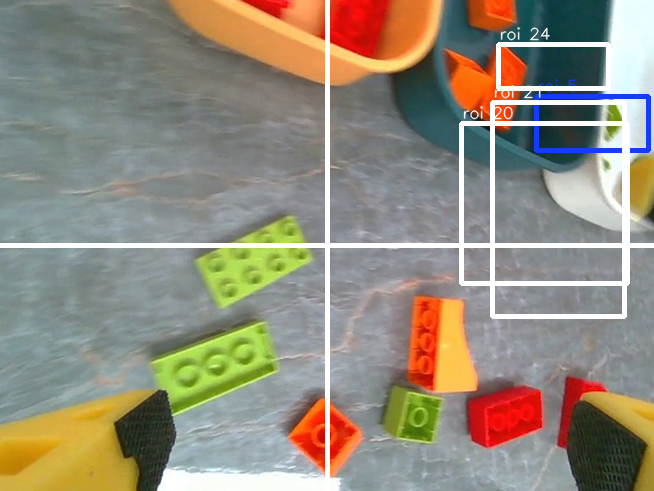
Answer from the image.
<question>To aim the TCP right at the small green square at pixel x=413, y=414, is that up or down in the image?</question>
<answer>down</answer>
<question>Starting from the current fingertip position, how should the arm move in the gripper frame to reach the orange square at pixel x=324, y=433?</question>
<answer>1.1 inches to the left, then 6.1 inches down, then 5.2 inches forward</answer>
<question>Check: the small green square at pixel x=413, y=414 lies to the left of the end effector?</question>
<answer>no</answer>
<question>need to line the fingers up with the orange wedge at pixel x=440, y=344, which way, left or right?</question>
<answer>right</answer>
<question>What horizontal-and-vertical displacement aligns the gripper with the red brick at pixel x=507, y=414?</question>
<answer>4.2 inches to the right, then 8.0 inches down</answer>
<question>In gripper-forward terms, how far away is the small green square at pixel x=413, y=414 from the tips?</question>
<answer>approximately 6.2 inches</answer>
